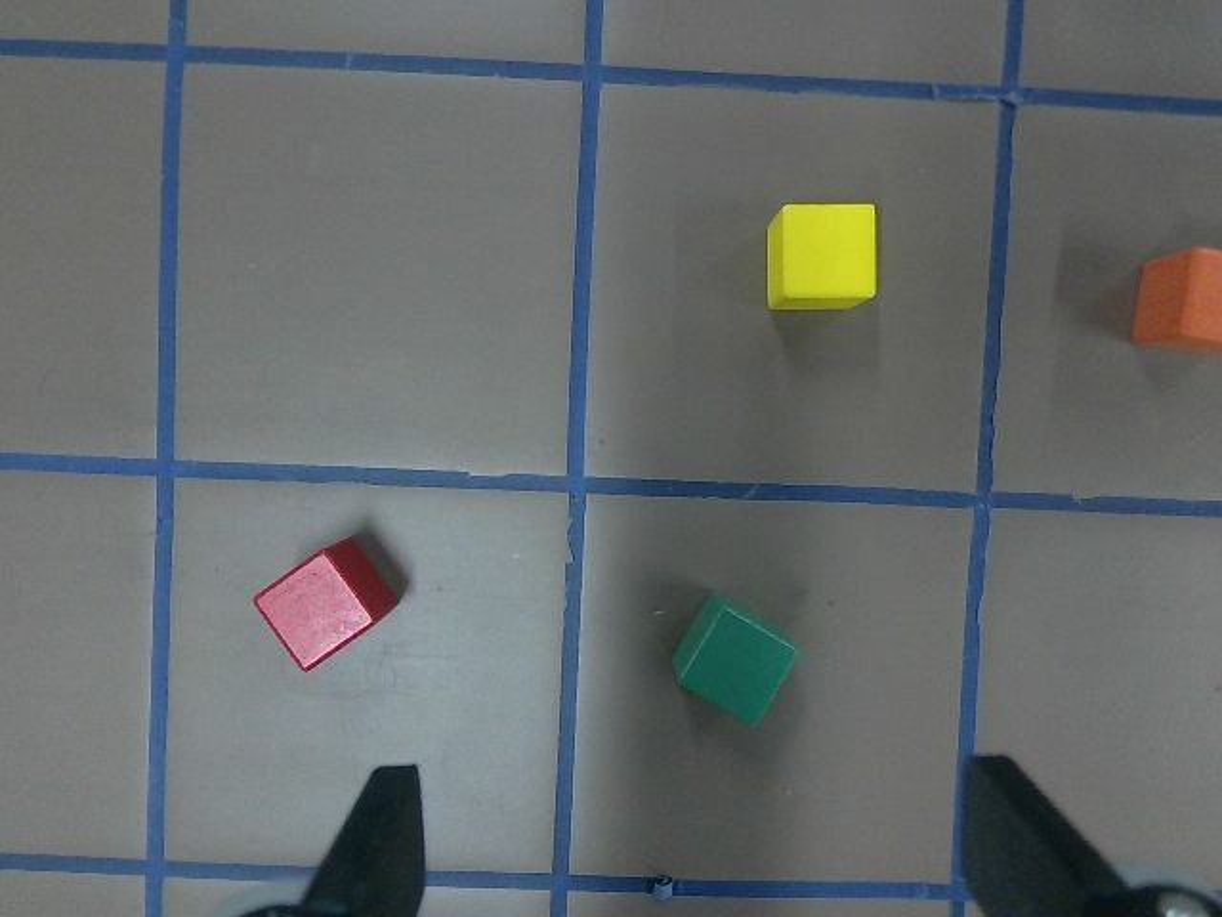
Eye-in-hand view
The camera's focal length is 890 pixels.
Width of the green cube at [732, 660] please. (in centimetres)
5.6 centimetres

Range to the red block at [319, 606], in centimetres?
47.0 centimetres

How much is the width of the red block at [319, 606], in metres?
0.062 metres

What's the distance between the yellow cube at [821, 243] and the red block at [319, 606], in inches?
12.9 inches

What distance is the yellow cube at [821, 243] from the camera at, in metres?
0.468 metres

